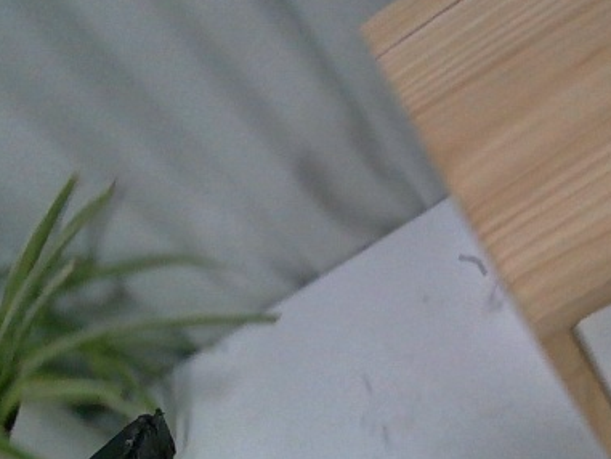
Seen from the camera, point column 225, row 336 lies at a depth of 24 inches.
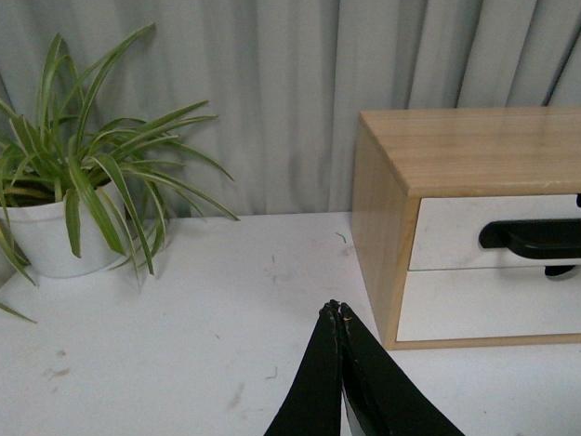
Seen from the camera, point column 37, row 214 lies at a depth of 18 inches.
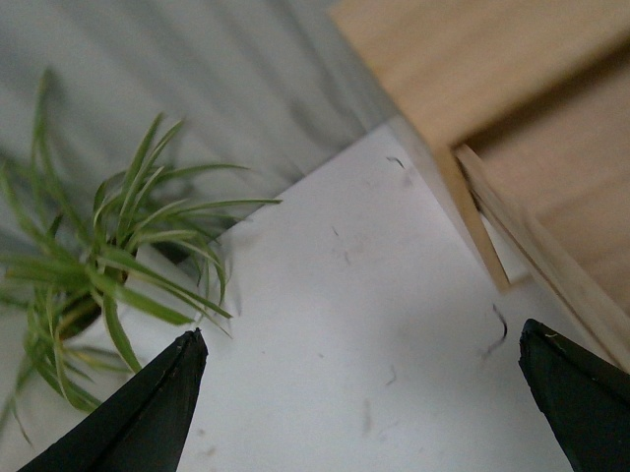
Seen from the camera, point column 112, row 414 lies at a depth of 3 inches.
